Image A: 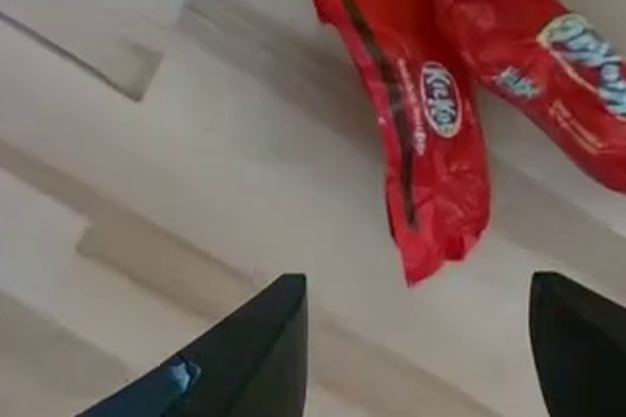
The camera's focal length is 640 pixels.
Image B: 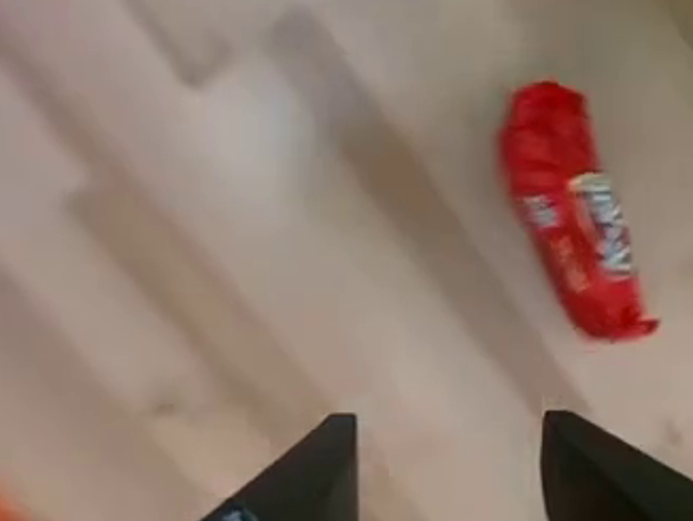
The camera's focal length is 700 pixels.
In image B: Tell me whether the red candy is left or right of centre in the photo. Right.
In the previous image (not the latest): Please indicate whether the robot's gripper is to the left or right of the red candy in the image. Left.
